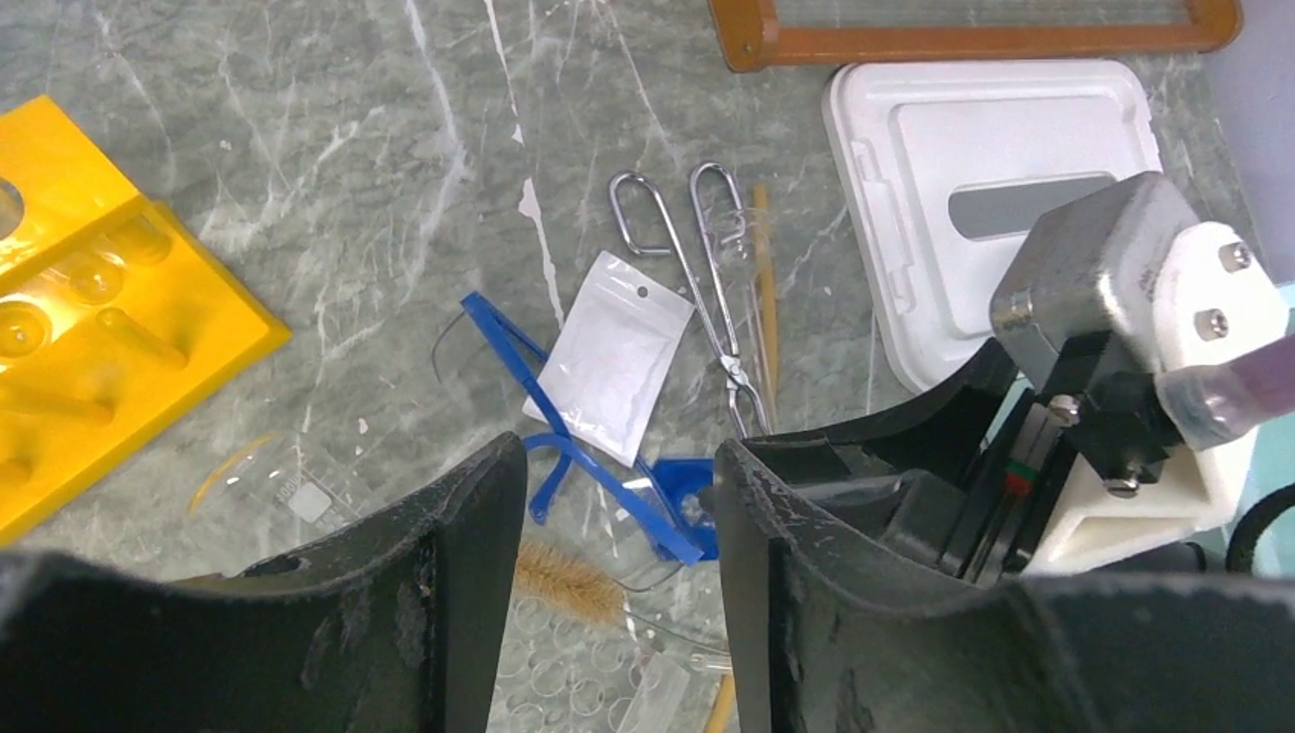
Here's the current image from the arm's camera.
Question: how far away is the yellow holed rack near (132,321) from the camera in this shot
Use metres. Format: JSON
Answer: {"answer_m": 0.258}

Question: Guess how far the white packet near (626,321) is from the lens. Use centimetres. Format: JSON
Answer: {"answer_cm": 33.9}

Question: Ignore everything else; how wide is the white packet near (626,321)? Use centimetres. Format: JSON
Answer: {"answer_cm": 5.8}

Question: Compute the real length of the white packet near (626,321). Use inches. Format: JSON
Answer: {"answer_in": 3.6}

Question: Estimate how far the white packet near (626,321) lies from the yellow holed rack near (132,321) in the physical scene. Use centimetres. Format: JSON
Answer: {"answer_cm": 21.0}

